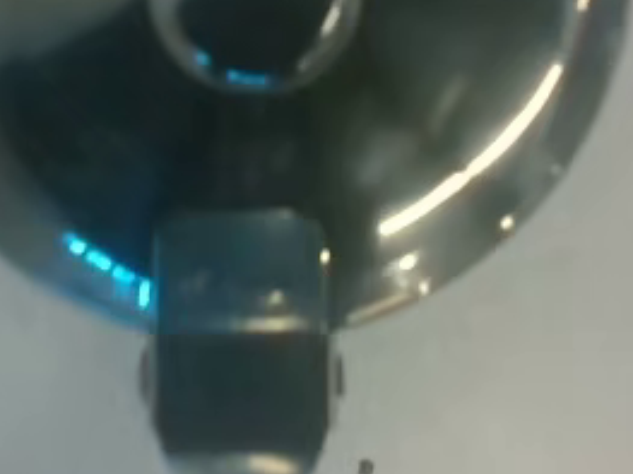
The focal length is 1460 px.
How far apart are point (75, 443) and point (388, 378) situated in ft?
0.203

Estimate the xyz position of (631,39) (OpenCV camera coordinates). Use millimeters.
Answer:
(56, -36, 268)

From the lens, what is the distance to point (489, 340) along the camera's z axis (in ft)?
0.925

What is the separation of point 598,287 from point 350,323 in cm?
4.8

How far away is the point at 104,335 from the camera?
0.278 m

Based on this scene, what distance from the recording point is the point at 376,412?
0.934ft

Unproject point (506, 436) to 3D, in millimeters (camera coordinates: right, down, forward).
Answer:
(36, 38, 287)

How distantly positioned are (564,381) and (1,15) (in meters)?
0.126

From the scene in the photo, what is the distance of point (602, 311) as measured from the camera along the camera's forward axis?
28.1 cm

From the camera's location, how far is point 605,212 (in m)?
0.276

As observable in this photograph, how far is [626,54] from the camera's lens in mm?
269

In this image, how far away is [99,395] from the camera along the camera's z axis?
28.2 centimetres

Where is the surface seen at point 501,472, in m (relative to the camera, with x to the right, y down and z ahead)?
(0.035, 0.045, 0.289)

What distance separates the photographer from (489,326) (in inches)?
11.07

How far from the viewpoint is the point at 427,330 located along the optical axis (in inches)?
11.06
